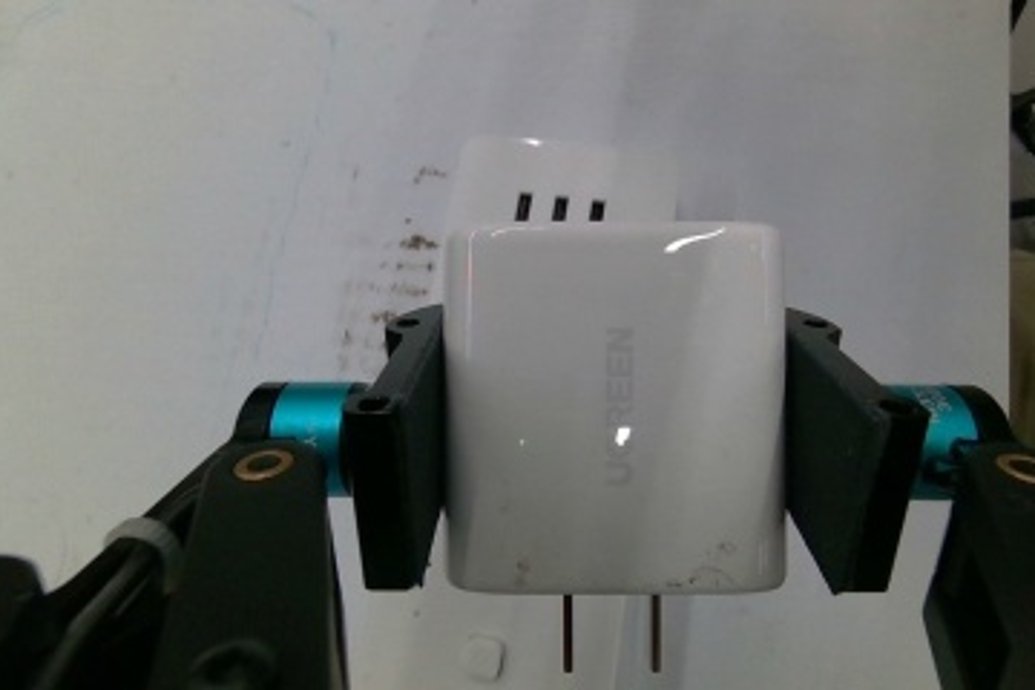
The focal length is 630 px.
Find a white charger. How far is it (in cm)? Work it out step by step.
Position in the image: (613, 337)
Opposite edges: (447, 367), (783, 367)
Span in the image = 783 − 447 = 336 px
True span ≈ 5.0 cm
Distance = focal length × true span / span in the image = 630 × 5.0 / 336 = 9.4 cm
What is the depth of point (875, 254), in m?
0.250
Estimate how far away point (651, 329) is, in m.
0.092
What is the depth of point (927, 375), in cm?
23.7
